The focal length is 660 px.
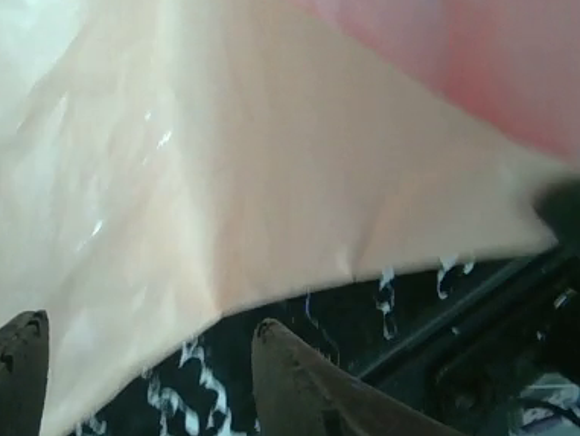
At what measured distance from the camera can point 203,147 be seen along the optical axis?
0.255m

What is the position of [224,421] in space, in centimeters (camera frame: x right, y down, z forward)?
(-3.3, 10.2, 32.8)

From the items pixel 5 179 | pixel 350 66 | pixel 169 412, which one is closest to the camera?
pixel 5 179

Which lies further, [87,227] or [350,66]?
[350,66]

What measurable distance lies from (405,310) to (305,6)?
7.06 inches

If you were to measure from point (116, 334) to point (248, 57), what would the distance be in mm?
121

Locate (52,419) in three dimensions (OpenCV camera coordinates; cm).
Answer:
(-9.9, 8.5, 26.0)

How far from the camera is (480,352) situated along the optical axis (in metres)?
0.418

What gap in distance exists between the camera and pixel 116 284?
9.57 inches

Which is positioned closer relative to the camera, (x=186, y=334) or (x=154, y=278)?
(x=154, y=278)

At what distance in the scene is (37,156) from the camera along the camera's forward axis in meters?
0.208

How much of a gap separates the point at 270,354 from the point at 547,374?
1.256 feet

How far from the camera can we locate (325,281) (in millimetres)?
325

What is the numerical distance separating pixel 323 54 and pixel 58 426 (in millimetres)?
190

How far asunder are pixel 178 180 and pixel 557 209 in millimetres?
137

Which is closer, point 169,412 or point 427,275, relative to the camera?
point 169,412

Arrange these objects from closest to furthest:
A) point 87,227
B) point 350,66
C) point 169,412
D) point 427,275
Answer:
point 87,227
point 350,66
point 169,412
point 427,275

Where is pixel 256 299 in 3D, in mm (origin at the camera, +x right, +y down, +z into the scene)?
(-16, 38, 308)

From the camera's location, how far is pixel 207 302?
0.290 metres

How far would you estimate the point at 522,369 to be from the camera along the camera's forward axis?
0.446 metres

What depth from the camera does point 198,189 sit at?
10.24 inches

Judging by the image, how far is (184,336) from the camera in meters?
0.292

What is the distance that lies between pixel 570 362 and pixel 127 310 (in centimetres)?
28.3
